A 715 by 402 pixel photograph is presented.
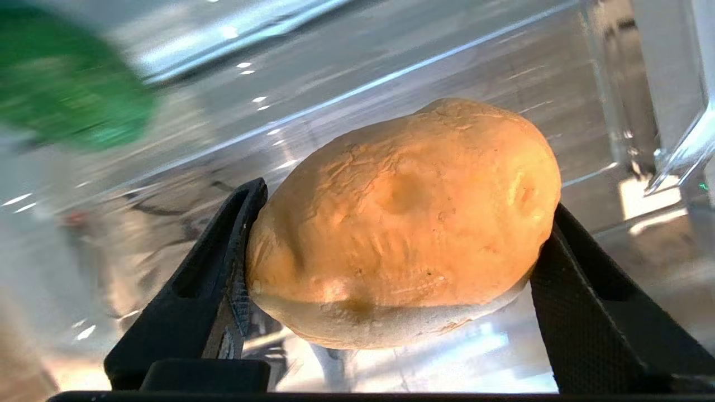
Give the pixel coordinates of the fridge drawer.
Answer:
(334,84)

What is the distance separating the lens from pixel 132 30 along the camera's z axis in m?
0.26

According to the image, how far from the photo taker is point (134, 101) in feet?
0.77

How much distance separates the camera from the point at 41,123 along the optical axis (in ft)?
0.68

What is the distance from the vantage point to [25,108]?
20.0 cm

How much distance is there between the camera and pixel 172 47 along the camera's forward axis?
0.930 ft

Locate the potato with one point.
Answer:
[405, 223]
